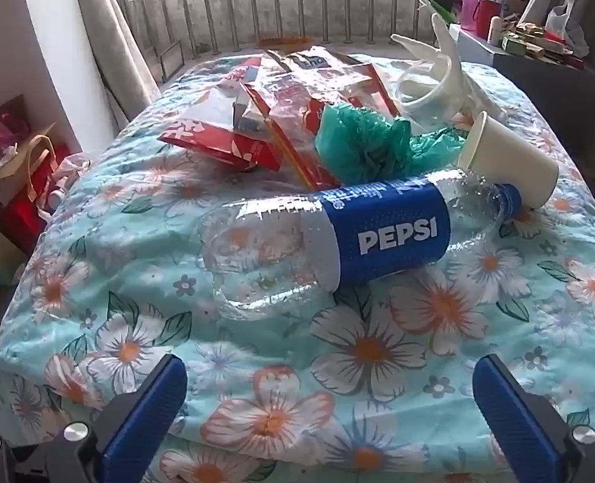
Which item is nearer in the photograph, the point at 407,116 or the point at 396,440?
the point at 396,440

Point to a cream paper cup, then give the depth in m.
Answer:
[511, 162], 0.250 m

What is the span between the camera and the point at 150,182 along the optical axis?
322 millimetres

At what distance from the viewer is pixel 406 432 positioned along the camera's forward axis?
0.156m

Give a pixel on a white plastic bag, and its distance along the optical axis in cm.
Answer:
(444,51), 32.8 cm

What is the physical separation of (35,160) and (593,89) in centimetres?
190.6

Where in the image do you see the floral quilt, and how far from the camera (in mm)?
(371, 353), 197 mm

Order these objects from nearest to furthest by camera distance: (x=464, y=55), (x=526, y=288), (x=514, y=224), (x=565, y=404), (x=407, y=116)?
(x=565, y=404) → (x=526, y=288) → (x=514, y=224) → (x=407, y=116) → (x=464, y=55)

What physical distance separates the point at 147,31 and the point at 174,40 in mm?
224

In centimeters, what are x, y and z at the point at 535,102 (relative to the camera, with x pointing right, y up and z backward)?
(79.2, 49.4, -92.8)

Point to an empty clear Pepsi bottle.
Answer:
(371,235)

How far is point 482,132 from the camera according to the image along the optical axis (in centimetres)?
25.2

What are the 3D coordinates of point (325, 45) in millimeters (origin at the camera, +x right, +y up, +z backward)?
(155, 1269, -2020)

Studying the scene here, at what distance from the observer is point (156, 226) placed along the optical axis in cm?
27.3

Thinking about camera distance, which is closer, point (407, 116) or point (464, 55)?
point (407, 116)

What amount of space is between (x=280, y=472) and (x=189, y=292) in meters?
0.133

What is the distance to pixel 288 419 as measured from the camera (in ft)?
0.567

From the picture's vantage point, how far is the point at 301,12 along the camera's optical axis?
1917 mm

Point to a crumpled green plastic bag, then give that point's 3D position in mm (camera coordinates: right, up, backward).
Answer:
(364, 144), at (45, 67, -231)

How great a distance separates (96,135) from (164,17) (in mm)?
1336

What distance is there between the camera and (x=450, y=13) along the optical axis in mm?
1291

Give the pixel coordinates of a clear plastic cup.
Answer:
[424,92]

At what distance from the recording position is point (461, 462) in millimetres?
142
